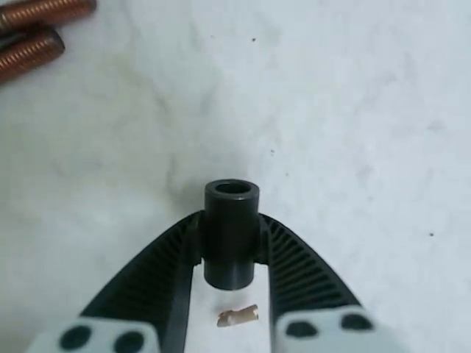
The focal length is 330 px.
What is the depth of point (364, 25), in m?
0.12
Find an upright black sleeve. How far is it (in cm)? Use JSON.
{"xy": [232, 202], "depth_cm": 11.0}
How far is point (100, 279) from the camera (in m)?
0.15
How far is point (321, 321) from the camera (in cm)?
7.7
